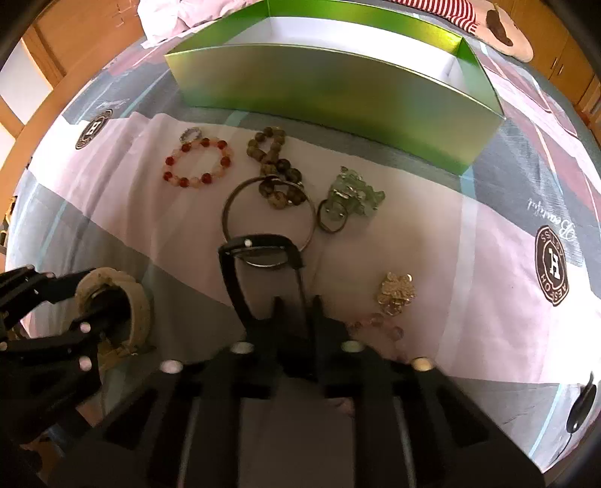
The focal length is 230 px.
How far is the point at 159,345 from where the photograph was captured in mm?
123

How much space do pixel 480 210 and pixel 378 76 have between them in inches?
4.99

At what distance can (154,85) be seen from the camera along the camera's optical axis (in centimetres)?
22.8

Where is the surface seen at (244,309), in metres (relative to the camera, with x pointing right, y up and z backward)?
(-0.028, -0.034, -0.116)

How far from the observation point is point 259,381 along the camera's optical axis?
0.200 feet

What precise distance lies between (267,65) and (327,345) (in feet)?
0.57

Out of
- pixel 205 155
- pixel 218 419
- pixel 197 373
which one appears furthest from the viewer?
pixel 205 155

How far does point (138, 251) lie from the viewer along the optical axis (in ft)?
0.48

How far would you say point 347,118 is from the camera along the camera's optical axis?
0.15 metres

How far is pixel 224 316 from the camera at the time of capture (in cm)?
12.9

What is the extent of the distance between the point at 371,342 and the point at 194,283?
0.372 feet

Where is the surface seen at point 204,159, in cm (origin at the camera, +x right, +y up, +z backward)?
(-7.5, 6.9, -16.8)

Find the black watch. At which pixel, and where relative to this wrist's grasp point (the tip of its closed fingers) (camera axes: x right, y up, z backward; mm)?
[259, 262], offset (-24, 26, -8)

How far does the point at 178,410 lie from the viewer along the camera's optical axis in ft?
0.15

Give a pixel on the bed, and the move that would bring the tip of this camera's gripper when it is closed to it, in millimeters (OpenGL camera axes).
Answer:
(470, 232), offset (126, 45, -7)

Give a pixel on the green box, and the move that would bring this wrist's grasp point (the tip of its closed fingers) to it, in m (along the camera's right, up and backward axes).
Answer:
(338, 86), offset (0.027, 0.143, 0.001)

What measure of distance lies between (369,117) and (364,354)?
0.15m

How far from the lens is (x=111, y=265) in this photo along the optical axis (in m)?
0.14

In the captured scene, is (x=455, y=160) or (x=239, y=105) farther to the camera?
(x=239, y=105)

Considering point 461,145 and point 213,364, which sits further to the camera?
point 461,145
